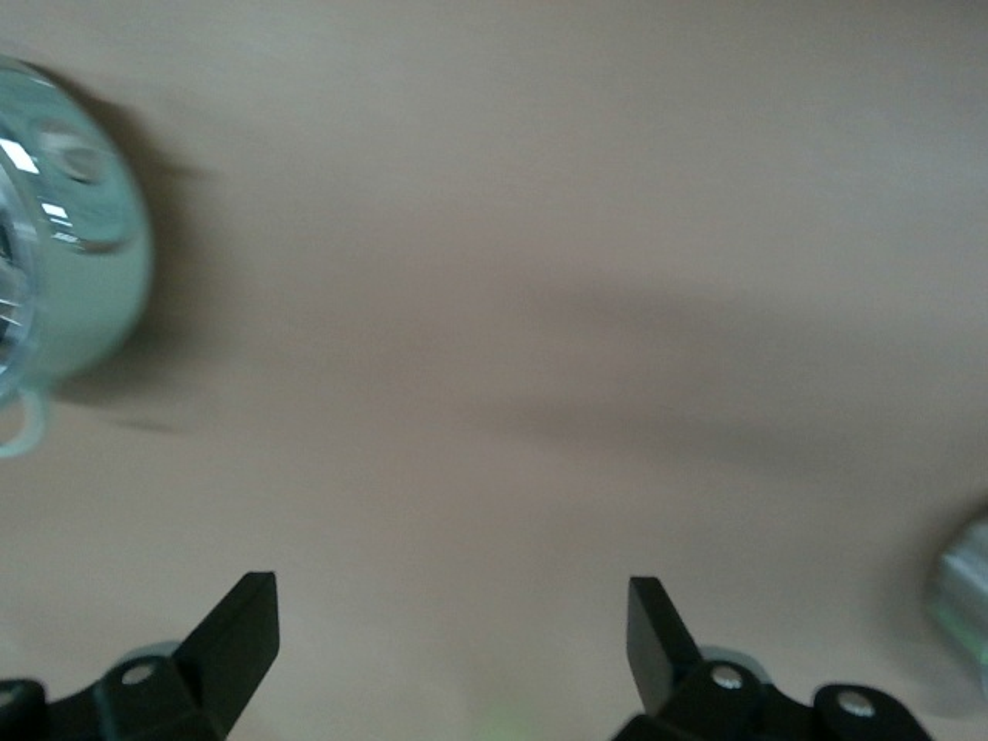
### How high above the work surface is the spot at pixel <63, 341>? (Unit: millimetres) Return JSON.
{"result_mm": 91}

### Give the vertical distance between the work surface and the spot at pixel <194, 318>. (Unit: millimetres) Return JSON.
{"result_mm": 0}

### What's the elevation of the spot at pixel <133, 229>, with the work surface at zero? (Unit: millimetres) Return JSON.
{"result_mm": 42}

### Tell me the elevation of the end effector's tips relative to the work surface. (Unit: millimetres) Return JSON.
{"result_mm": 343}

